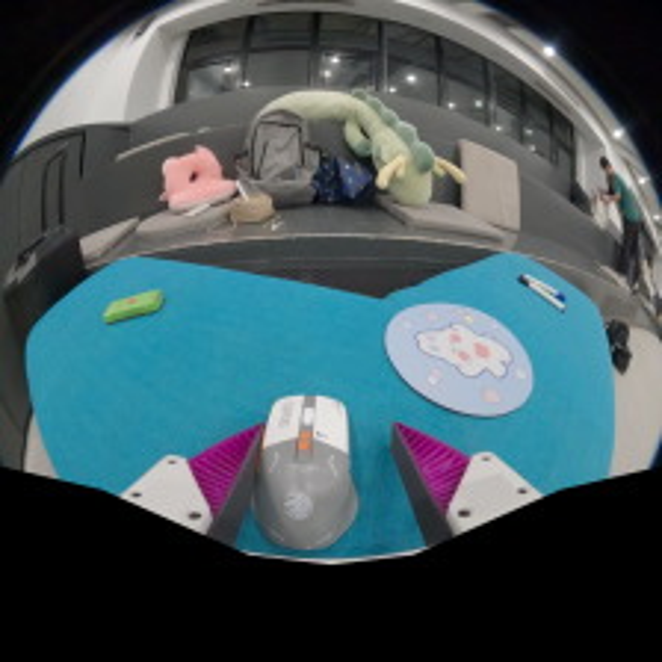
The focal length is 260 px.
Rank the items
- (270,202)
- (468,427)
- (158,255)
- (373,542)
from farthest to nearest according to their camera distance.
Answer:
(270,202)
(158,255)
(468,427)
(373,542)

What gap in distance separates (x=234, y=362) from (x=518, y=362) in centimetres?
34.3

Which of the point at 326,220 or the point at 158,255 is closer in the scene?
the point at 158,255

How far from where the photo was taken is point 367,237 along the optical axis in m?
0.661

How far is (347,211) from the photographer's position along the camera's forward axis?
0.924 metres

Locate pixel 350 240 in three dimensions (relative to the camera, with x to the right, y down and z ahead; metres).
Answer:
(0.050, -0.236, 0.656)

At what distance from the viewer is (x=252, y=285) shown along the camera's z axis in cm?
40.3

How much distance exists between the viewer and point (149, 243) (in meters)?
0.631

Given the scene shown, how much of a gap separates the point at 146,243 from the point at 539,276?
1225 mm

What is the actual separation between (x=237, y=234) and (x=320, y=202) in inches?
20.75

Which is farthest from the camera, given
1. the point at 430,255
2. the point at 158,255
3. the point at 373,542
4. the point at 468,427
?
the point at 430,255

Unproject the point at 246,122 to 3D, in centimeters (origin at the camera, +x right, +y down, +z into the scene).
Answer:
(-53.2, -130.4, 115.3)

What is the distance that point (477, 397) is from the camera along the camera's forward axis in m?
0.226

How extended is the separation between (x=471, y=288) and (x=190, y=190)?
1011 millimetres

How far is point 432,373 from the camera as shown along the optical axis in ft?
0.832

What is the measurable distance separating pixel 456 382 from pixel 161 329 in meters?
0.368

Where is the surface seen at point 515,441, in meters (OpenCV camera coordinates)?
(0.177, 0.107, 0.182)

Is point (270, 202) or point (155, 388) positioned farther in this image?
point (270, 202)

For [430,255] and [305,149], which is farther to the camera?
[305,149]

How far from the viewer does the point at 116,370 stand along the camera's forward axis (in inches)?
8.90

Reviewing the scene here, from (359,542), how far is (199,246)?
69.5 centimetres

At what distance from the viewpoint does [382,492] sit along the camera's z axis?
15.9 centimetres

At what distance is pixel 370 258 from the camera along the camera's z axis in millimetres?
692
